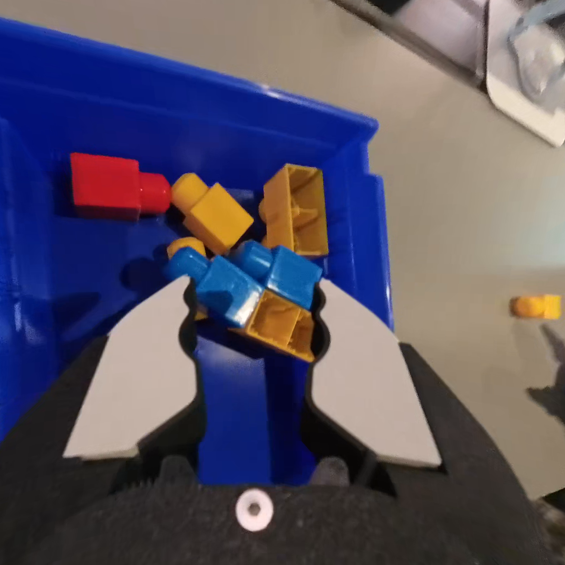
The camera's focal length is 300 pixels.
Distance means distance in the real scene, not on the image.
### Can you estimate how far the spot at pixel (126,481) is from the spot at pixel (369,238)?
Roughly 188 mm

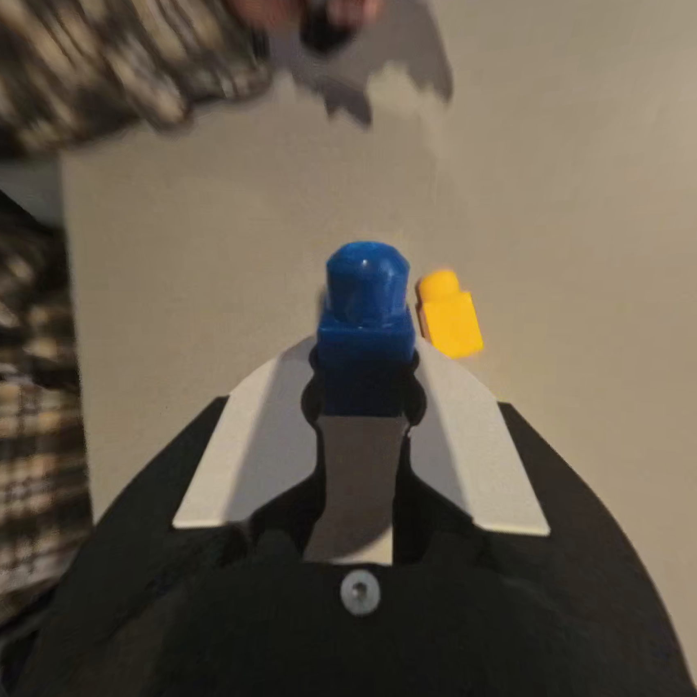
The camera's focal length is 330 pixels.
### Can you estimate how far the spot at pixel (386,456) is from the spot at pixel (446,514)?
Roughly 179 mm

